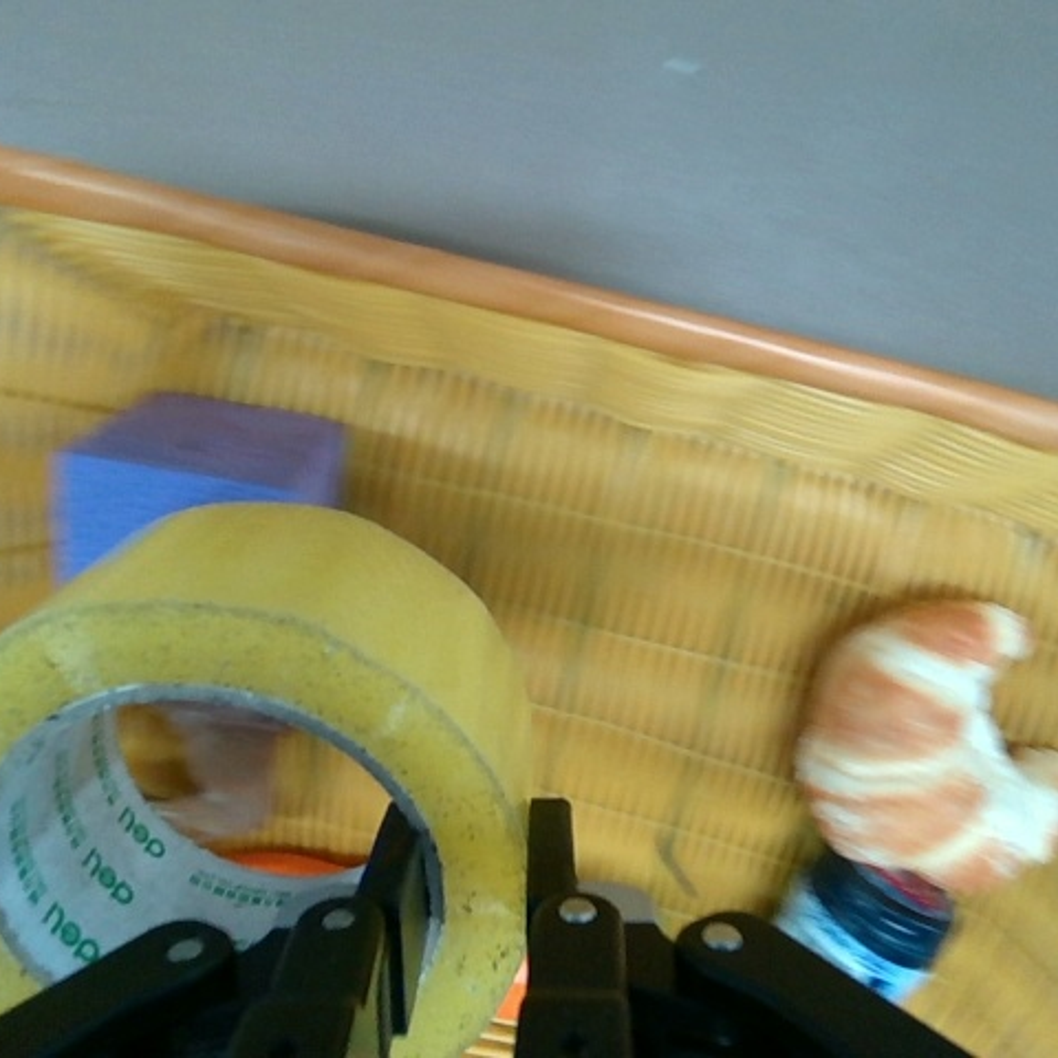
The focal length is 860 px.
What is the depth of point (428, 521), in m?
0.278
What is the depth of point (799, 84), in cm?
24.1
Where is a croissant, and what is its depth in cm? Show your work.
Pixel: (929, 739)
Edge pixels: (873, 619), (992, 885)
Span in pixels = √((992 − 873)² + (885 − 619)²) = 291 px
Physical span ≈ 9.0 cm
Depth = focal length × physical span / span in pixels = 860 × 9.0 / 291 = 26.6 cm
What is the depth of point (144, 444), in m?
0.219
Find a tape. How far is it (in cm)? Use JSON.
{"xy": [245, 662], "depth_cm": 11.8}
